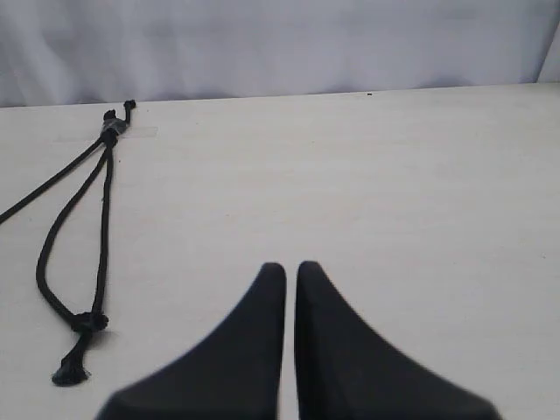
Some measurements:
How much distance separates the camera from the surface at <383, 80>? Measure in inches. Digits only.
27.8
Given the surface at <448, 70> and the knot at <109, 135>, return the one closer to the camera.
knot at <109, 135>
